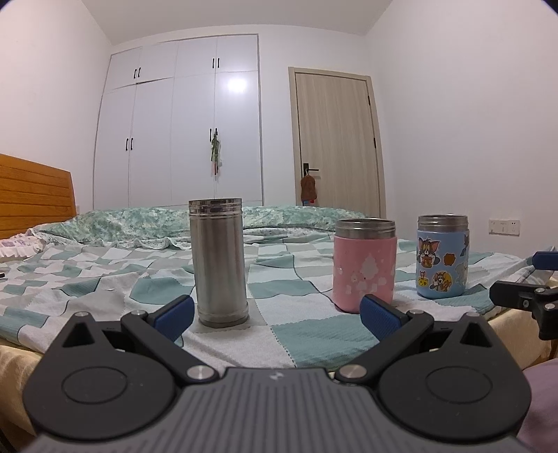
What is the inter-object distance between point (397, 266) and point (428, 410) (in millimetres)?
534

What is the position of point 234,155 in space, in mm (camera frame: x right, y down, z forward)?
(-406, -701, 2312)

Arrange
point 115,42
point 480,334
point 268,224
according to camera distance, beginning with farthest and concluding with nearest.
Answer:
point 115,42 → point 268,224 → point 480,334

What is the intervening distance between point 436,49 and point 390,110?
35.60 inches

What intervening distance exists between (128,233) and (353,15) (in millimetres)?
3026

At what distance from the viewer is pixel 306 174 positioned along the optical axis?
2.405 metres

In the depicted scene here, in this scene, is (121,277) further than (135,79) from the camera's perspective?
No

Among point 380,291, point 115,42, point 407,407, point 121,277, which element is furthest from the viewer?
point 115,42

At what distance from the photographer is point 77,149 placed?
1.825 meters

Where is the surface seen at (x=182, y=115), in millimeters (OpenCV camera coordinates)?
(-930, -1121, 2229)

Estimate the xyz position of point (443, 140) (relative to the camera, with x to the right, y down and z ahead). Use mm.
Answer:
(1249, -692, 1598)

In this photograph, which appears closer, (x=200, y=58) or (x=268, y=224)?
(x=268, y=224)

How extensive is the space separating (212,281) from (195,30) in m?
3.109

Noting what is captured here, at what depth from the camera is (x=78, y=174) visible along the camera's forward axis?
6.164 ft

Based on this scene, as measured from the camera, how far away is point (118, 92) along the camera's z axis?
2.117 meters

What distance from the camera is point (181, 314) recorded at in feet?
0.387

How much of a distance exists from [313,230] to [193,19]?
2688mm

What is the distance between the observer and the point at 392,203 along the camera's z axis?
8.022 feet

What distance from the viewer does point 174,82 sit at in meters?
2.194

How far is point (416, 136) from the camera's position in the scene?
6.329 feet

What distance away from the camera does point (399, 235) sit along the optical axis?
7.696 ft

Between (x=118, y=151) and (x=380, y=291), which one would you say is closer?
(x=380, y=291)

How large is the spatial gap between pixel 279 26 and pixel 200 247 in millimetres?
3100
